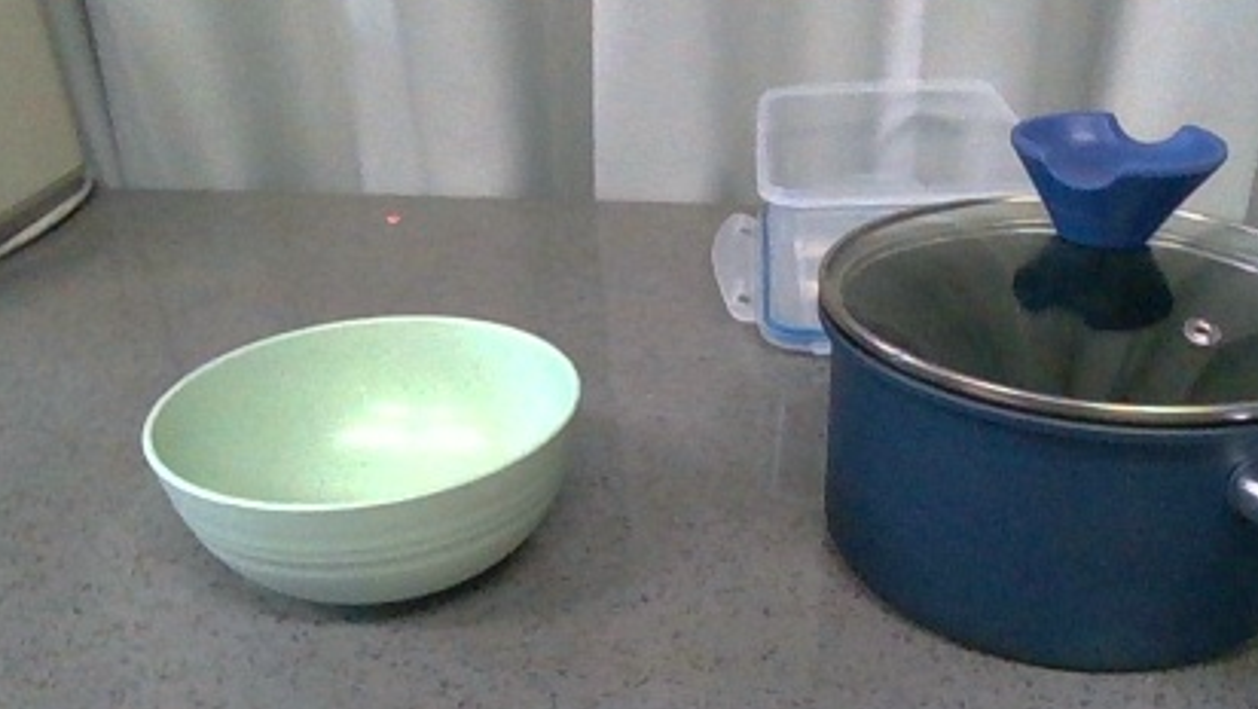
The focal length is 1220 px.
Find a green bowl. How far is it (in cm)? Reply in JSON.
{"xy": [364, 459], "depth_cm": 42.7}
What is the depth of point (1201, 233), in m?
0.39
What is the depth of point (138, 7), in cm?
70.1
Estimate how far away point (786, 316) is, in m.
0.55
